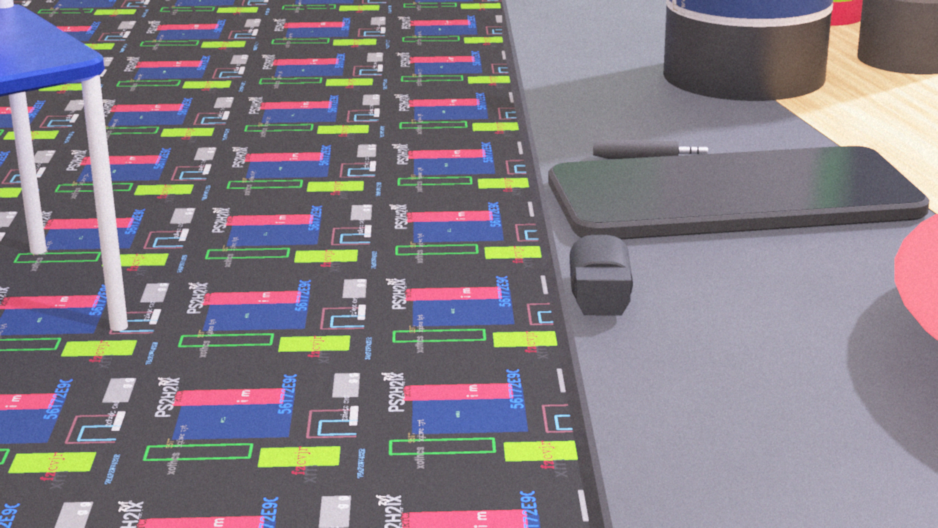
Which of the phone or the plug seen at (601, 275) is the shorter distance from the camera?
Options: the plug | the phone
Answer:
the plug
Tell me the width of the plug seen at (601, 275) in the real world.
Options: 0.011 m | 0.023 m | 0.089 m | 0.045 m
Answer:
0.023 m
